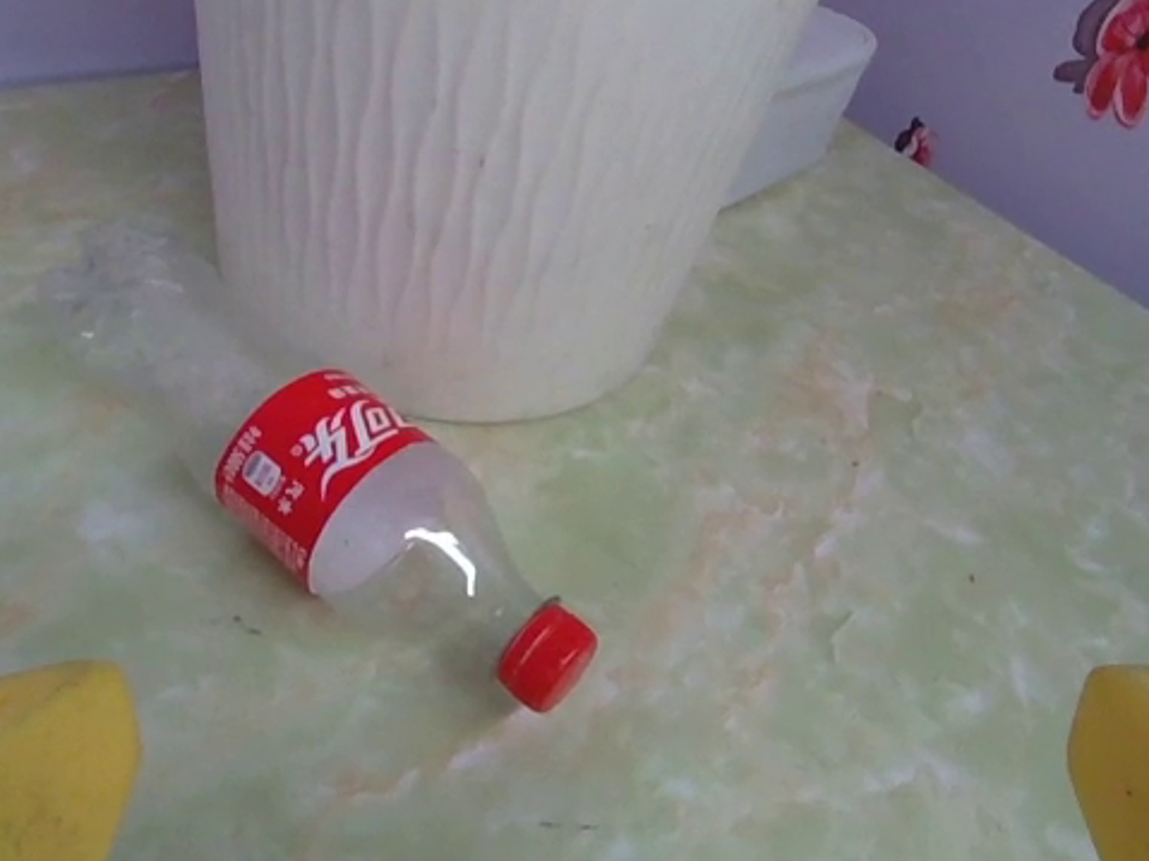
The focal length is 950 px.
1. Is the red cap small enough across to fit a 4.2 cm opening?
yes
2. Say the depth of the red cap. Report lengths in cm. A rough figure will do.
28 cm
